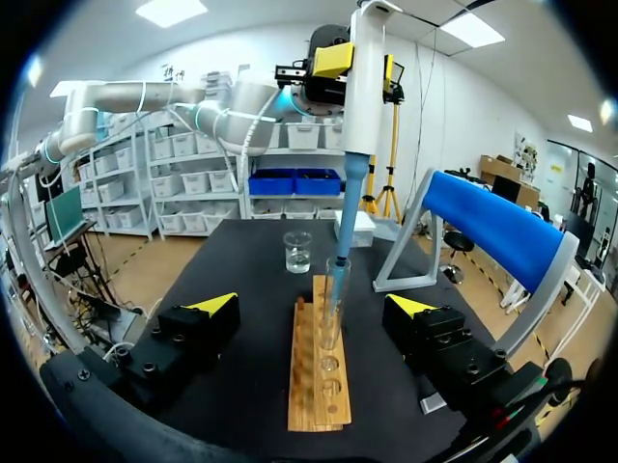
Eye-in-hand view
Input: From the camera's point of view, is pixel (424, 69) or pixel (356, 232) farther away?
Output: pixel (424, 69)
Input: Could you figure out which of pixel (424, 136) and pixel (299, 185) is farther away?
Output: pixel (424, 136)
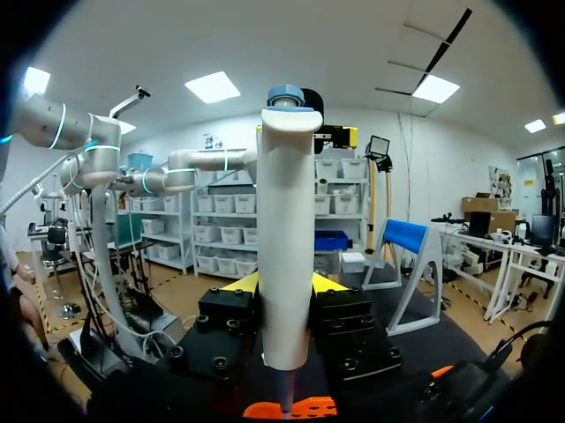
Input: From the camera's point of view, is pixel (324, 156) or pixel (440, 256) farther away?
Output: pixel (324, 156)
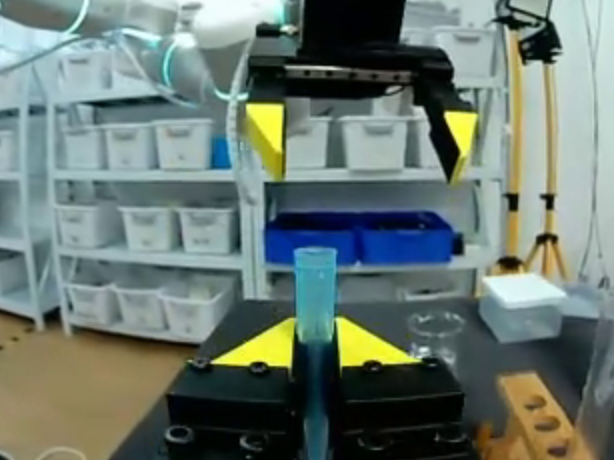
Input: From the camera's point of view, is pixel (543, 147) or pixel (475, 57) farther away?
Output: pixel (543, 147)
